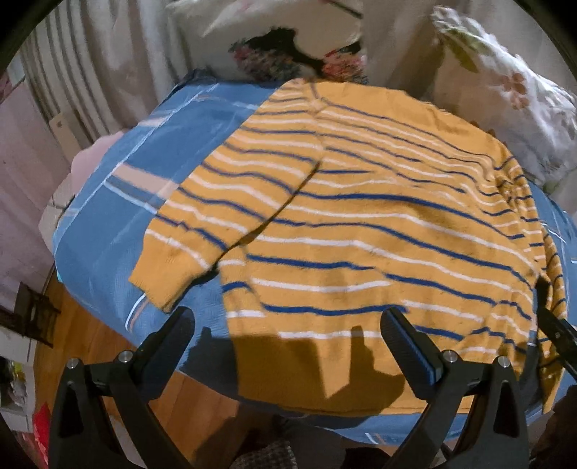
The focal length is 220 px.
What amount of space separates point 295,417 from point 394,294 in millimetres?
125

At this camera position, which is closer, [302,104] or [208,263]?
[208,263]

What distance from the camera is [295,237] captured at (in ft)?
0.627

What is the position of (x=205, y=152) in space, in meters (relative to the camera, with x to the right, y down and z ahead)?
(-0.110, -0.121, 0.262)

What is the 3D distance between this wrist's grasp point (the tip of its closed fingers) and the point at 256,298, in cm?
3.5

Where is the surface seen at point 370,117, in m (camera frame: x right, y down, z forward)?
(0.129, -0.196, 0.287)

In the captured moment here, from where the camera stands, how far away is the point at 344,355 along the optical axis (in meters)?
0.136

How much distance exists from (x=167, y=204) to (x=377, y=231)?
21.1 centimetres

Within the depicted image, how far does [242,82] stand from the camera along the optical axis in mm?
369

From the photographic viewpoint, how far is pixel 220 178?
0.227m

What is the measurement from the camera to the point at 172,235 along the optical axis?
18.5 cm

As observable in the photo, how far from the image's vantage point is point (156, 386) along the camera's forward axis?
6.1 centimetres

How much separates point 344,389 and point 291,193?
17.2 centimetres

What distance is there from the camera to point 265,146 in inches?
9.42

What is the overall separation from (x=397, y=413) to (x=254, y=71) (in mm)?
552

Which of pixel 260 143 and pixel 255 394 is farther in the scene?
pixel 260 143

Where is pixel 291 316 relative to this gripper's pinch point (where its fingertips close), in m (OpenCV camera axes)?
(0.003, 0.020, 0.030)

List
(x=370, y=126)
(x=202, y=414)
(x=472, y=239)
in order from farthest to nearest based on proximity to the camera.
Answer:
(x=202, y=414)
(x=370, y=126)
(x=472, y=239)

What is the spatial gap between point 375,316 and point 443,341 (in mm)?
64

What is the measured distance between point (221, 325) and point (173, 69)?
1.890 feet

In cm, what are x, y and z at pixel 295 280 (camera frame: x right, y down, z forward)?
(0.6, 2.9, 17.5)

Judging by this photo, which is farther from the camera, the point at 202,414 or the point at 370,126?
the point at 202,414

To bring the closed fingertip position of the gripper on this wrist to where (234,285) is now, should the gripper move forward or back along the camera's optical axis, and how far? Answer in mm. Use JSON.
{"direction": "forward", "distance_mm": 27}

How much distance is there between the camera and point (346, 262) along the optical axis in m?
0.170

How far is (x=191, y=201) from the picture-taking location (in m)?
0.214

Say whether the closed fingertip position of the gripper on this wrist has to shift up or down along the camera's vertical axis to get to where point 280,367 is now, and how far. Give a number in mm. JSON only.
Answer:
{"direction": "down", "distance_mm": 49}

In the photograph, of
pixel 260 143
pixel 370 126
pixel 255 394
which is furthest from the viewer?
pixel 370 126
